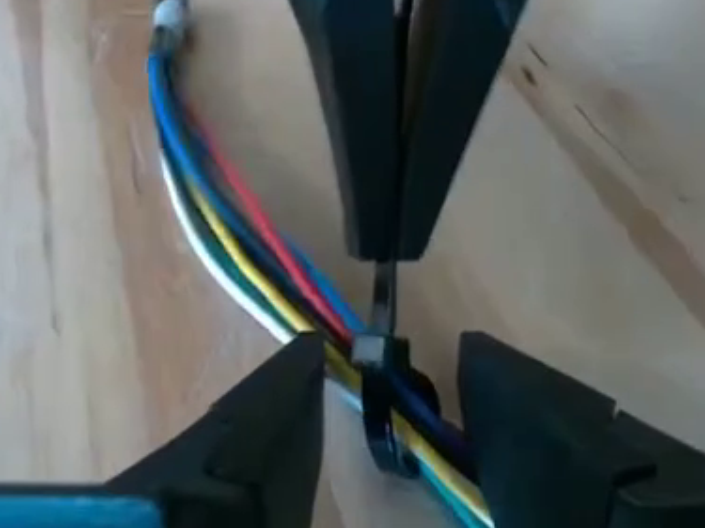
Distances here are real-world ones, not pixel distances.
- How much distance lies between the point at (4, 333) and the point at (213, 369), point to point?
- 0.047 metres
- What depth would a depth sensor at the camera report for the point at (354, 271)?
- 0.132 metres
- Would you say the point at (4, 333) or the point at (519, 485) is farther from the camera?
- the point at (4, 333)
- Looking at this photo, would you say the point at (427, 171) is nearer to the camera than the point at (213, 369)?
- yes
